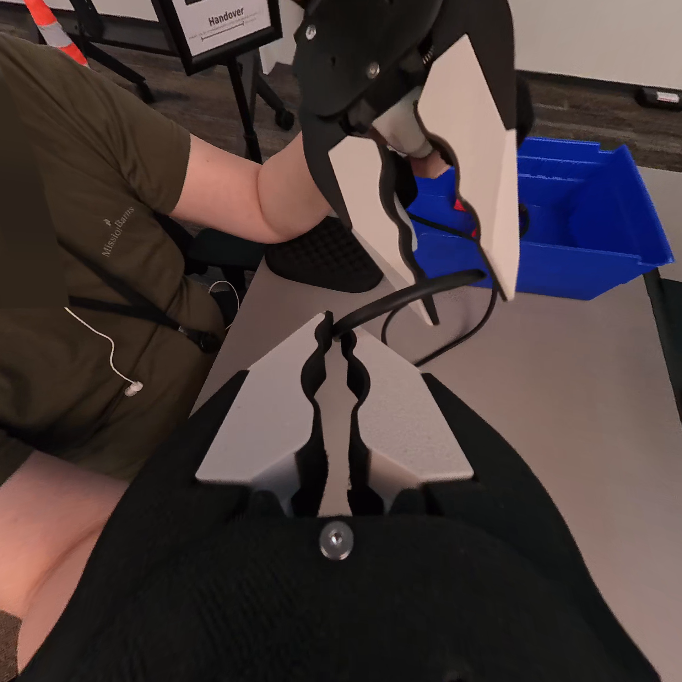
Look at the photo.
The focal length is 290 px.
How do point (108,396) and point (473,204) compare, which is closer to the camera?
Point (473,204)
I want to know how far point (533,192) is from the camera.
473 millimeters
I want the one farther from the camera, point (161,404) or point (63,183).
Point (161,404)
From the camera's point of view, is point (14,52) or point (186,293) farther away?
Point (186,293)
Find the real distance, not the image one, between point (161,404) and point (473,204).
417 millimeters
